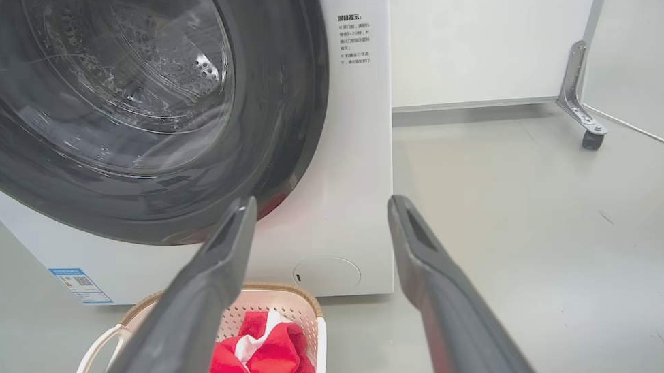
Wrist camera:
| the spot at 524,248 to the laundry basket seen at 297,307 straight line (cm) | 48.0 |
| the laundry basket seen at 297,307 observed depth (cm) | 45.5 |
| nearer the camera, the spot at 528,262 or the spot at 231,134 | spot at 231,134 |
